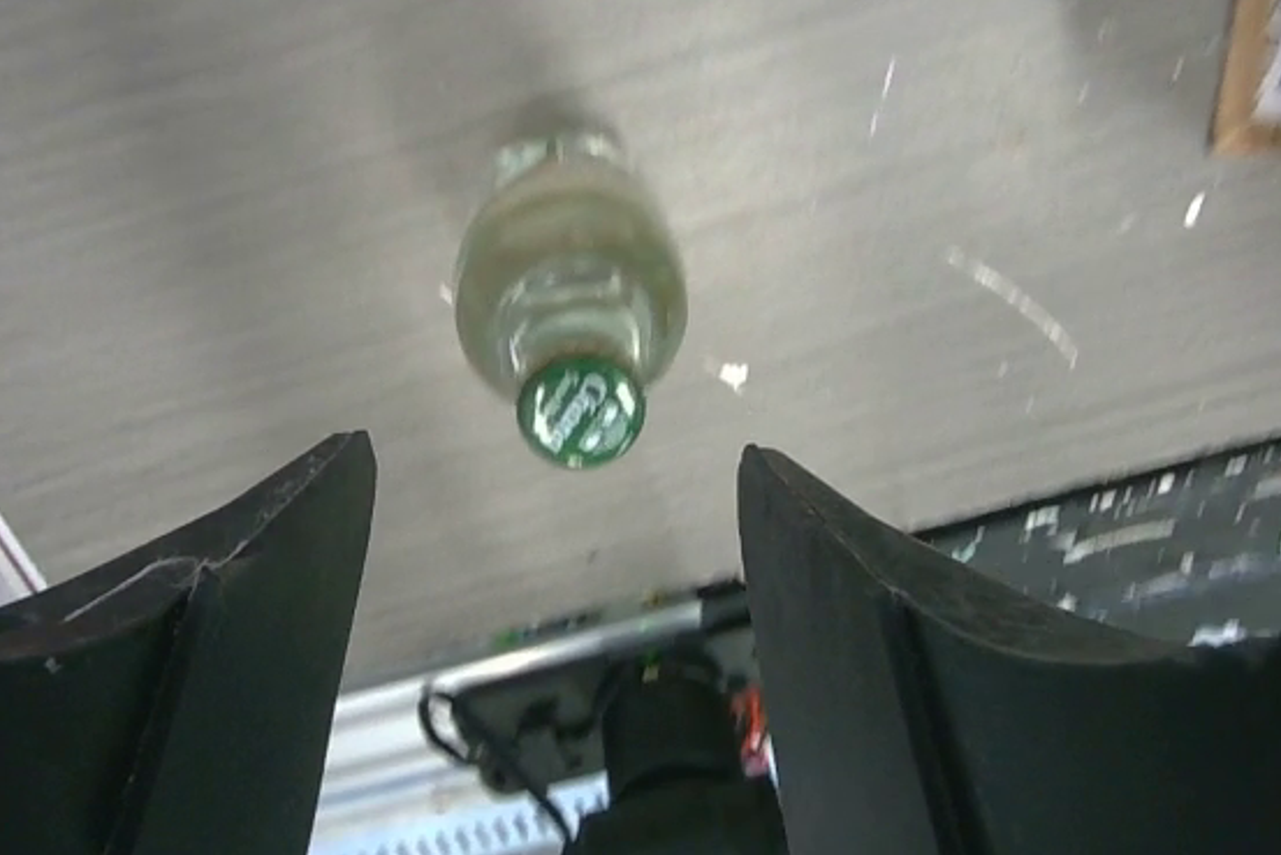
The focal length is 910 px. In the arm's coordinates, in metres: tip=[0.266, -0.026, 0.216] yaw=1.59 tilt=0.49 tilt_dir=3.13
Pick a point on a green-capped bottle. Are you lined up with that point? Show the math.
Green-capped bottle: at (573, 307)
Spot straight below the gripper: (551, 343)
Gap right in the picture ≈ 0.005 m
Gap up in the picture ≈ 0.003 m
Picture right, in the arm's axes = (cos(yaw), sin(yaw)) = (cos(1.59), sin(1.59)) = (-0.019, 1.000)
Picture up, in the arm's axes = (-sin(yaw), cos(yaw)) = (-1.000, -0.019)
Move = gap right × picture right + gap up × picture up = 0.005 × (-0.019, 1.000) + 0.003 × (-1.000, -0.019) = (-0.003, 0.005) m
New position = tip + move = (0.266, -0.026) + (-0.003, 0.005) = (0.263, -0.021) m
Distance to move = √((-0.003)² + 0.005²) = 0.006 m
Lined up (within 0.02 m)? 0.006 < 0.02, so yes
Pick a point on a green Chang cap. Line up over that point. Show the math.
Green Chang cap: at (582, 408)
Spot straight below the gripper: (551, 343)
Gap right in the picture ≈ 0.007 m
Gap up in the picture ≈ -0.012 m
Picture right, in the arm's axes = (cos(yaw), sin(yaw)) = (cos(1.59), sin(1.59)) = (-0.019, 1.000)
Picture up, in the arm's axes = (-sin(yaw), cos(yaw)) = (-1.000, -0.019)
Move = gap right × picture right + gap up × picture up = 0.007 × (-0.019, 1.000) + (-0.012) × (-1.000, -0.019) = (0.012, 0.007) m
New position = tip + move = (0.266, -0.026) + (0.012, 0.007) = (0.278, -0.019) m
Distance to move = √(0.012² + 0.007²) = 0.014 m
Lined up already (within 0.02 m)? 0.014 < 0.02, so yes
